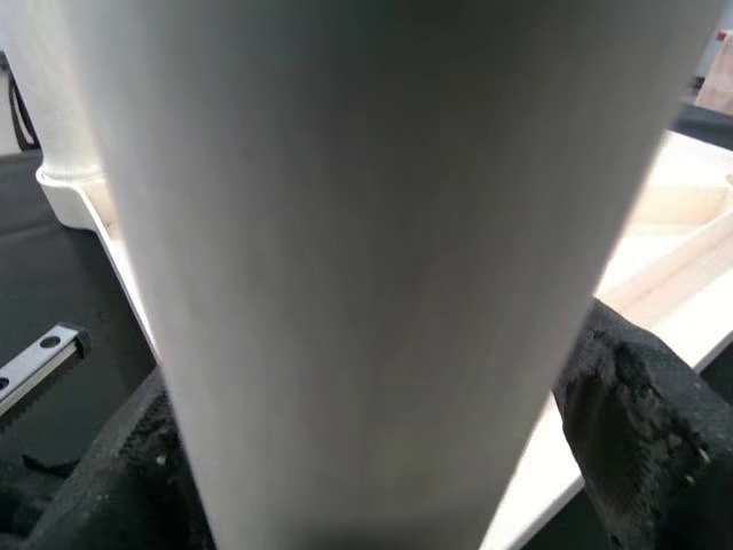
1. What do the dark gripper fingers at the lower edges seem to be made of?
They seem to be made of a soft, rubber-like material.
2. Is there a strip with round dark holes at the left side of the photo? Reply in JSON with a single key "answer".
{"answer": "yes"}
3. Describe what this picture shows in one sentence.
A large, pale, smooth tapering post fills the middle of the view between two dark gripper fingers, with a white frame-like structure on a dark surface behind it.
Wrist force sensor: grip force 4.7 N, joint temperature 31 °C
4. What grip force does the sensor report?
4.7 N
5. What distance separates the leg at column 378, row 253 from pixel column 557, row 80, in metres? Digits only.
0.021
